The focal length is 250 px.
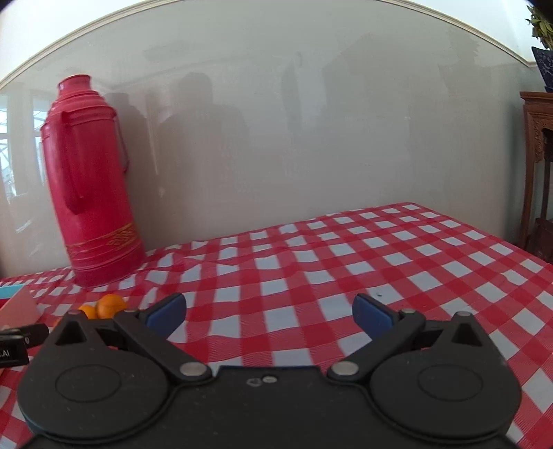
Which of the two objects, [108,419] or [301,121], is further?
[301,121]

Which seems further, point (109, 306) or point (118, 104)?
point (118, 104)

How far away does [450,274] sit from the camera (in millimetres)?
250

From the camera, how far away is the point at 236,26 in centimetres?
40.0

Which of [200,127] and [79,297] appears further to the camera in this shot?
[200,127]

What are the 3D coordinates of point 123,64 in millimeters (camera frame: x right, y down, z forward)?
(-309, -356, 386)

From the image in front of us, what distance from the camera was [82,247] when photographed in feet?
1.101

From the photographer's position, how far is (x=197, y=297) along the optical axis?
0.984ft

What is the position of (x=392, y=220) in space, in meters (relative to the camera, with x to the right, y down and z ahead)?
(0.230, -0.027, 0.448)

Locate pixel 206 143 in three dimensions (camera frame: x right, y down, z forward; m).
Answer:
(-0.125, -0.178, 0.471)

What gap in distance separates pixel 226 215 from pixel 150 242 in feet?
0.574

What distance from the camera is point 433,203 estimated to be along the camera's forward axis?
58.0 centimetres

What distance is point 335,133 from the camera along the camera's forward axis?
0.500 m

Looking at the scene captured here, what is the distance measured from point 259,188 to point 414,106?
0.436m

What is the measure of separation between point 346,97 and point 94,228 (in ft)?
1.777

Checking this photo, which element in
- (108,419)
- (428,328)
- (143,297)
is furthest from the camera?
(143,297)

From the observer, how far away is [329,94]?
47.3 cm

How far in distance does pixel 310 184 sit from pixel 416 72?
0.419 metres

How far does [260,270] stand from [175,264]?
0.476ft

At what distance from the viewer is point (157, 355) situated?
6.0cm

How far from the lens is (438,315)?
0.649 feet

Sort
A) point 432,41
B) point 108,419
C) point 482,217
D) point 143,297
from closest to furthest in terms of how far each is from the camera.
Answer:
point 108,419 → point 143,297 → point 432,41 → point 482,217

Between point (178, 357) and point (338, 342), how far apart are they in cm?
17.1
